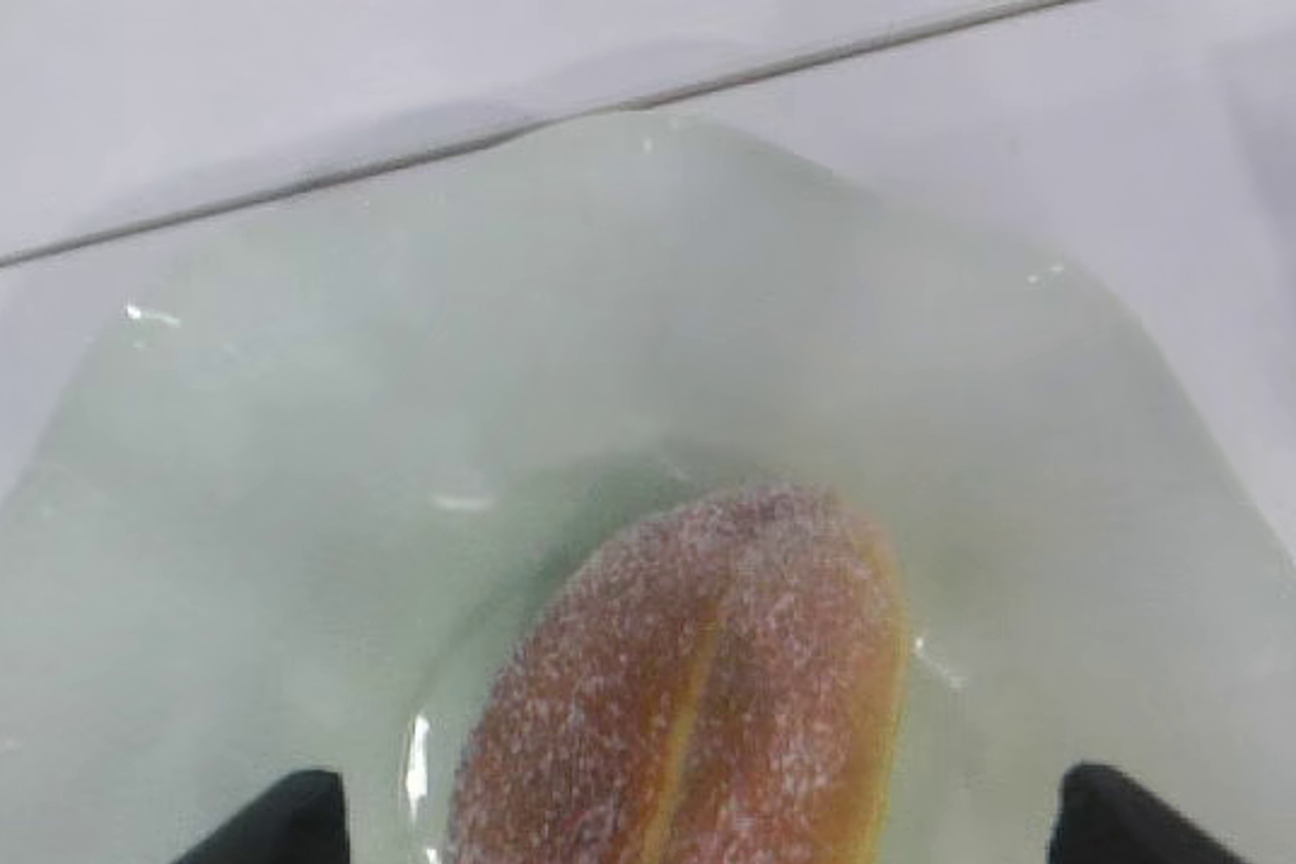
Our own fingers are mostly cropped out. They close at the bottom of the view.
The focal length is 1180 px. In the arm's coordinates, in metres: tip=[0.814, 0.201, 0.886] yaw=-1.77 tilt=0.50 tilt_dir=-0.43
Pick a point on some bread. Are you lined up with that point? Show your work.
Bread: pixel (679, 795)
Where the gripper would land: (663, 811)
Offset right in the image: about 0.003 m
Offset up in the image: about 0.002 m
Image right, in the arm's axes = (cos(yaw), sin(yaw)) = (cos(-1.77), sin(-1.77)) = (-0.198, -0.980)
Image up, in the arm's axes = (-sin(yaw), cos(yaw)) = (0.980, -0.198)
Move = offset right * image right + offset up * image up = 0.003 * (-0.198, -0.980) + 0.002 * (0.980, -0.198) = (0.001, -0.003) m
Goal = tip + move = (0.814, 0.201) + (0.001, -0.003) = (0.815, 0.198) m
Length of the move = sqrt(0.001^2 + (-0.003)^2) = 0.003 m
Lined up (within 0.02 m)? 0.003 < 0.02, so yes
